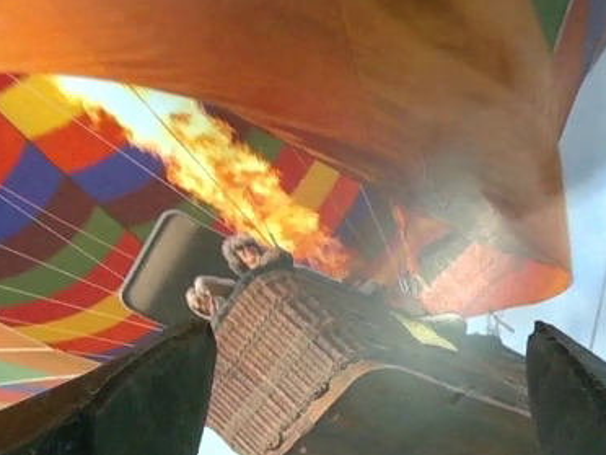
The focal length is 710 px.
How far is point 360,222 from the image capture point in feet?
0.60

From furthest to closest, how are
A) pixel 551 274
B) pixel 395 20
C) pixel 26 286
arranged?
1. pixel 26 286
2. pixel 551 274
3. pixel 395 20

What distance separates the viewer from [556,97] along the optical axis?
0.500 feet

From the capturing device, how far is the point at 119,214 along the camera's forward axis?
20.1 centimetres

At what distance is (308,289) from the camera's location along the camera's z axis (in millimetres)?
199

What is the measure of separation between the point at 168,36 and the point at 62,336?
0.11m

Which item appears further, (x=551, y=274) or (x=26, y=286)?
(x=26, y=286)

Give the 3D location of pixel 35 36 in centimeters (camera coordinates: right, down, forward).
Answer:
(-6.3, -4.5, 17.9)

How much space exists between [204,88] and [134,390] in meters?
0.09

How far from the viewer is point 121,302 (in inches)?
8.61

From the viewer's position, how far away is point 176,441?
0.13m

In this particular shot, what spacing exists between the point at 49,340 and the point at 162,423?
0.422 ft

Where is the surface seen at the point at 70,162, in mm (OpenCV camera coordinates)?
(-61, -17, 196)

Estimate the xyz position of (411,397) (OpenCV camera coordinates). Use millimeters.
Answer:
(33, 51, 210)

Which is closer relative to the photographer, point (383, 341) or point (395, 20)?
point (395, 20)

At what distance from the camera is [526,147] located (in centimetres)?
16.0

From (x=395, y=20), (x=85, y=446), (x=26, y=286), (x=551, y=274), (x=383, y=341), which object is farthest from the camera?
(x=26, y=286)

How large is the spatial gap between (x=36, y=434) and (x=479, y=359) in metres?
0.14

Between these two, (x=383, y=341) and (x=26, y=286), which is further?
(x=26, y=286)

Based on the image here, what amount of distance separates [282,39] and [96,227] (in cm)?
8.0

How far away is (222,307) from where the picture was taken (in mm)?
210

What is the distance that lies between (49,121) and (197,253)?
0.166 feet

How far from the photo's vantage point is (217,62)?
0.17m
